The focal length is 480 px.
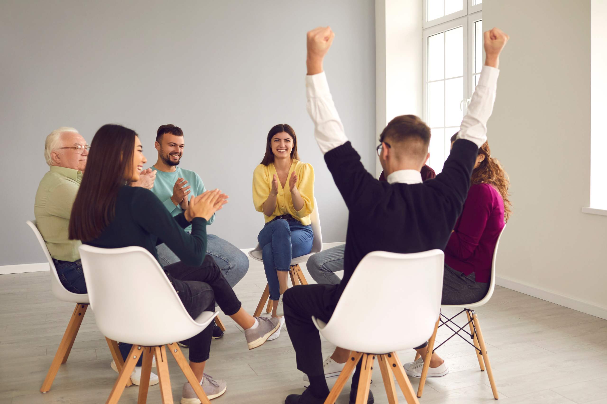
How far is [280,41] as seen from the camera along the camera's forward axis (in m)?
5.41

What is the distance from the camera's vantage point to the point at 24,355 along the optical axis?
2.69 m

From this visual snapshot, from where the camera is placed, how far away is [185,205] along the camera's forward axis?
2.84 meters

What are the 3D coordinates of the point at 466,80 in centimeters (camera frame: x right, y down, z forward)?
(166, -124, 493)

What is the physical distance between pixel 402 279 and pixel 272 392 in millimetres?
1103

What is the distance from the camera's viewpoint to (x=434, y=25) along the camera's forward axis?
5449 millimetres

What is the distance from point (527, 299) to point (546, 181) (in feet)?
2.93

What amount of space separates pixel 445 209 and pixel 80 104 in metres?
4.35

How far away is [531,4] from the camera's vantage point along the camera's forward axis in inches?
145

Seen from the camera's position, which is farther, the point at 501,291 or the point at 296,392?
the point at 501,291

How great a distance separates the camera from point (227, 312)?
225 centimetres

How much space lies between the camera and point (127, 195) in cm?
168

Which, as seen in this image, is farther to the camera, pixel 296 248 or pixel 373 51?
pixel 373 51

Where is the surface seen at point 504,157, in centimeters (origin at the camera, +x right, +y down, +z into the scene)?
(166, -37, 398)

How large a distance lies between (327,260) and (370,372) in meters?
1.18

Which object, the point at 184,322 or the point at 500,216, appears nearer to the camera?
the point at 184,322

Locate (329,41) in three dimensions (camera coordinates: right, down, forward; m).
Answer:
(0.08, -0.46, 1.39)

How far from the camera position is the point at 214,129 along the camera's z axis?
5.25 m

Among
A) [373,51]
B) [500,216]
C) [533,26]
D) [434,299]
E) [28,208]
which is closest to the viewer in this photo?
[434,299]

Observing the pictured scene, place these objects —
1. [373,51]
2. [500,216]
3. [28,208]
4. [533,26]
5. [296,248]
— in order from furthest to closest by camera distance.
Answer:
[373,51] > [28,208] > [533,26] > [296,248] > [500,216]

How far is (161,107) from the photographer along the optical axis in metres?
5.07

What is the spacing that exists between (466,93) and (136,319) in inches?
168

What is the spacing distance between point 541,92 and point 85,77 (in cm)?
415
